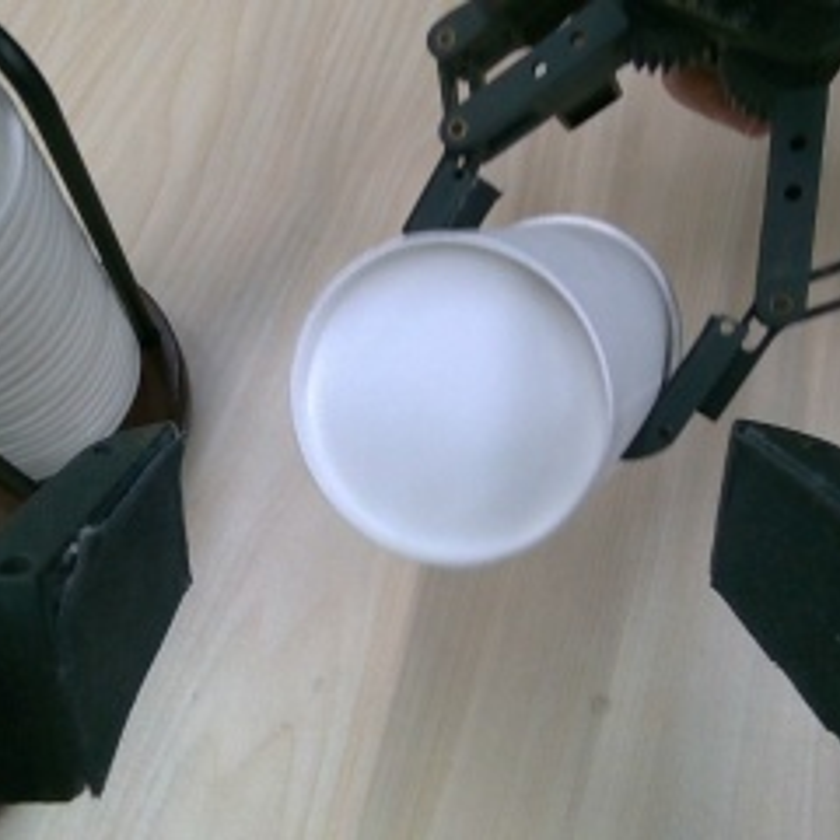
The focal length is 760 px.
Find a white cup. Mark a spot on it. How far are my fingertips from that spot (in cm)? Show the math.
Where the fingertips would meet: pixel (443, 470), depth ≈ 11.4 cm
White cup: pixel (488, 344), depth ≈ 12.4 cm
Forward = object depth - fingertip depth = 12.4 - 11.4 = 1.0 cm
Right of the fingertips ≈ 0.8 cm
Down from the fingertips ≈ -2.0 cm
Total distance = √(forward² + right² + down²) = √(1.0² + 0.8² + (-2.0)²) = 2.4 cm
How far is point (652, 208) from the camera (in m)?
0.299
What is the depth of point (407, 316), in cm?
12.7
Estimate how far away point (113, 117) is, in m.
0.305
